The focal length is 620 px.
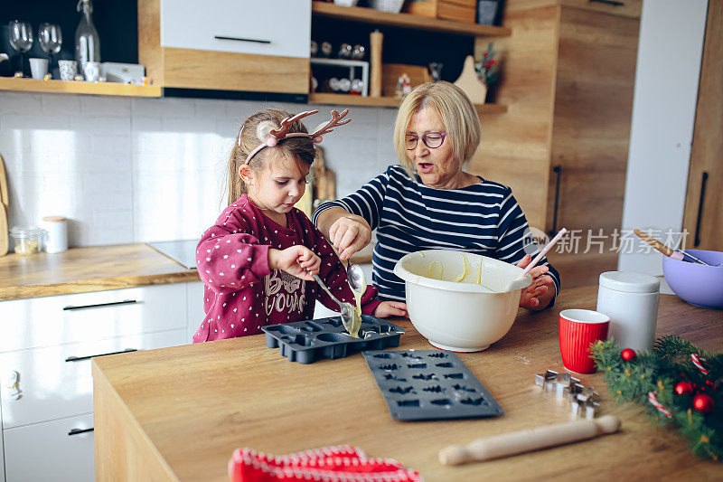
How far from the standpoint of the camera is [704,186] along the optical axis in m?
3.54

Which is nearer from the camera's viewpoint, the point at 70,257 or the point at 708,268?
the point at 708,268

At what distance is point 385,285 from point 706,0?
279 centimetres

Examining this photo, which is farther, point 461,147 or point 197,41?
point 197,41

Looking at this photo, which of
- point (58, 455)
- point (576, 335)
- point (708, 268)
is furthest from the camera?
point (58, 455)

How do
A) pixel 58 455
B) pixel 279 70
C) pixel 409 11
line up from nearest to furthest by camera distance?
pixel 58 455
pixel 279 70
pixel 409 11

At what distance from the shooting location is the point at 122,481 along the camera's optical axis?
1.12 m

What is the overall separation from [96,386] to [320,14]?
2.02 meters

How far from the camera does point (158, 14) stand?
2.35 metres

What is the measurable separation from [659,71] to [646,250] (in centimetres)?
98

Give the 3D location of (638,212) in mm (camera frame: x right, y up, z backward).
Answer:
(1556, 162, -3475)

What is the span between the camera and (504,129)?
3.33 metres

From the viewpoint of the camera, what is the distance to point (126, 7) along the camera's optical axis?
2.61 m

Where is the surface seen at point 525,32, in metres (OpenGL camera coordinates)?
(0.84, 1.06, -3.15)

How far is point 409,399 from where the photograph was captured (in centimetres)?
103

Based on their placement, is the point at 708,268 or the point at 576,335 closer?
the point at 576,335

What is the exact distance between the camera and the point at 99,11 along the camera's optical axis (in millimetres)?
2564

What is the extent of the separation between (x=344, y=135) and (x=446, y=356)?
222cm

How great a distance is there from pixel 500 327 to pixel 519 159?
2.15 m

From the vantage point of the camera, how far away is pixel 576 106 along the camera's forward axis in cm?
312

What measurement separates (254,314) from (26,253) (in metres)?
1.49

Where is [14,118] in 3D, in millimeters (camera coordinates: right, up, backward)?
(-1410, 495, -2510)

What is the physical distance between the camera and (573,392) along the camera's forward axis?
110cm
